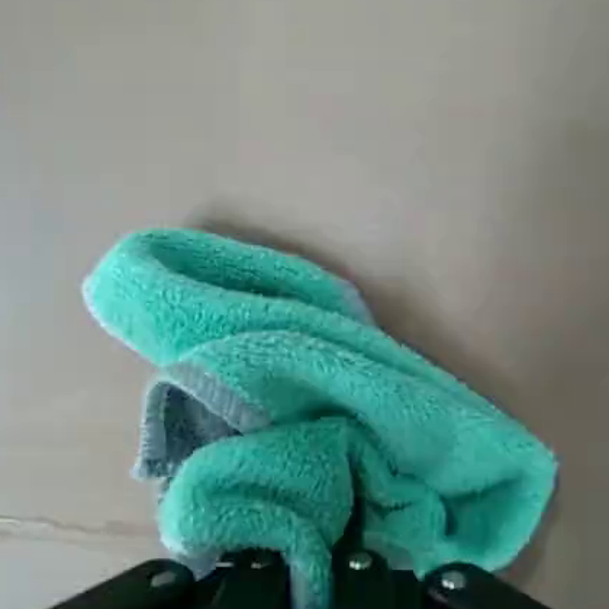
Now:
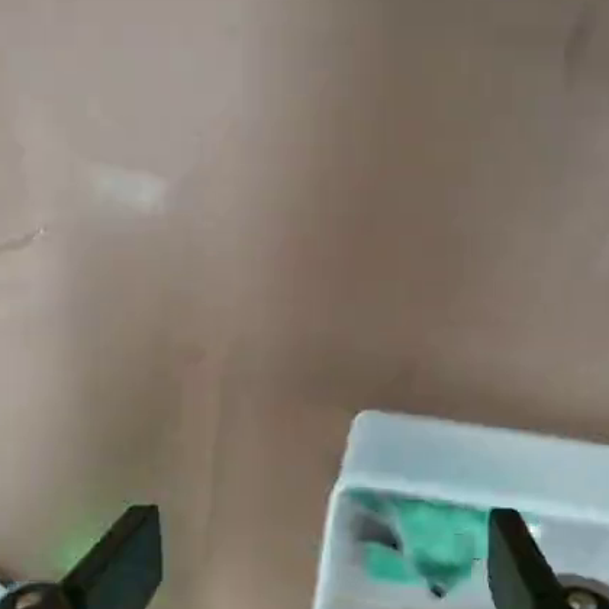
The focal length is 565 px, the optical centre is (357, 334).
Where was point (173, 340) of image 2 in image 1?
out of view
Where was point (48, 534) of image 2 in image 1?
out of view
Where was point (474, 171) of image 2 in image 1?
out of view
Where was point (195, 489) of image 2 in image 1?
out of view
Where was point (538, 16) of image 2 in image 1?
out of view
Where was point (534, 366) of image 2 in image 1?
out of view
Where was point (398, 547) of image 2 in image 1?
out of view
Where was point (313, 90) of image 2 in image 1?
out of view
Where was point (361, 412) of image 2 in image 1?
out of view
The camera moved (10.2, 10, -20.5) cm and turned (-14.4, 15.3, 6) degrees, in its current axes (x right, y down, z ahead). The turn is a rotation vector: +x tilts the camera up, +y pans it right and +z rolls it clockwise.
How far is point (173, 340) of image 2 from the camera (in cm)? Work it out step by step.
Same point in image 1: out of view, so can't triangulate
Depth ≈ 43.1 cm
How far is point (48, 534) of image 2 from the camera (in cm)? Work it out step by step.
Same point in image 1: out of view, so can't triangulate
Depth ≈ 53.4 cm
